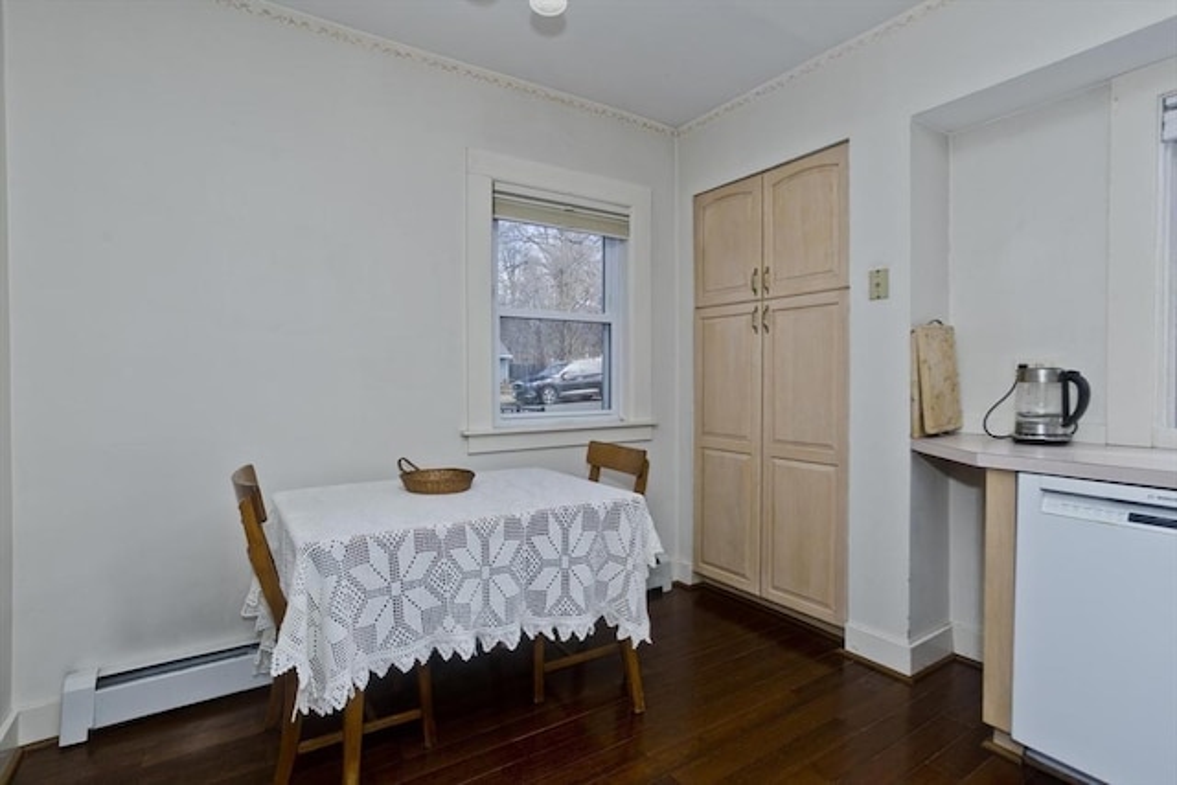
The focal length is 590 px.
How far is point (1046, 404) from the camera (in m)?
2.100
